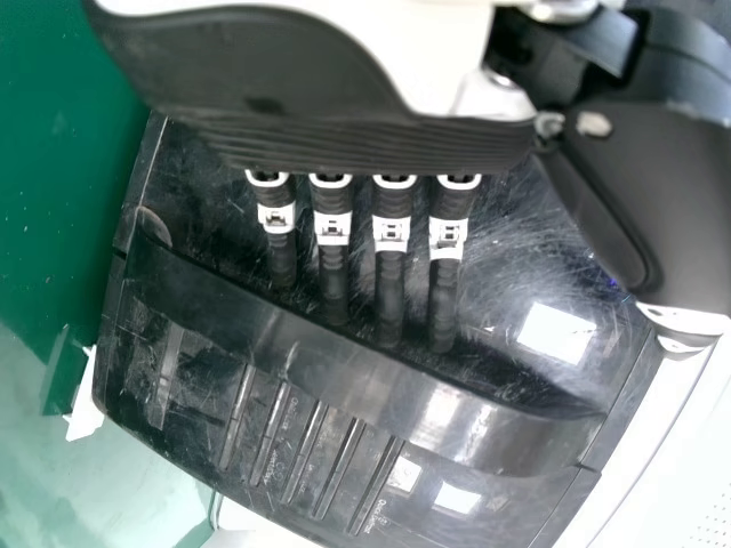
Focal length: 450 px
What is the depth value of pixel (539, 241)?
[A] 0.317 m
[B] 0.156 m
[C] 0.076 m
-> B
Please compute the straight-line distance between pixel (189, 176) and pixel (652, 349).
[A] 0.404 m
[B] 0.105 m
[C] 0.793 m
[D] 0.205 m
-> D
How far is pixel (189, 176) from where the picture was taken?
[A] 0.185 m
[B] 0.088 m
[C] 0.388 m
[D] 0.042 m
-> A
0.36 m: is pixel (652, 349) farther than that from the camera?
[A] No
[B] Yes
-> A
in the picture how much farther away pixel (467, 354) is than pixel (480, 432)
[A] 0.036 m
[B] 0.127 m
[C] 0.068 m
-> A
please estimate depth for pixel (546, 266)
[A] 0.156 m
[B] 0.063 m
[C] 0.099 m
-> A
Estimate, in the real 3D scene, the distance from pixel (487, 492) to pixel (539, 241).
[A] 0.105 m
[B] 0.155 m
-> A
